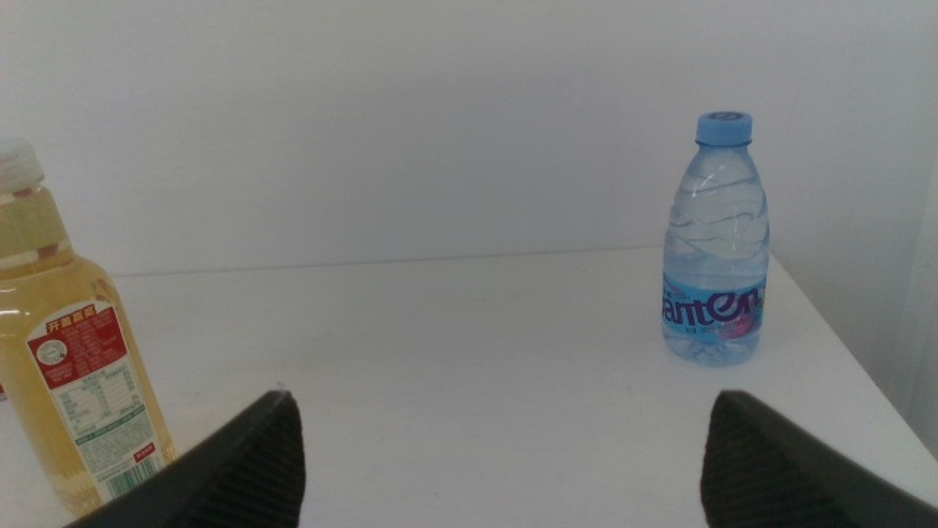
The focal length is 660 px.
Q: What's the straight-line gap from fingertip to the bottle at (718, 225)? (Unit: mm) Digits only.
A: 339
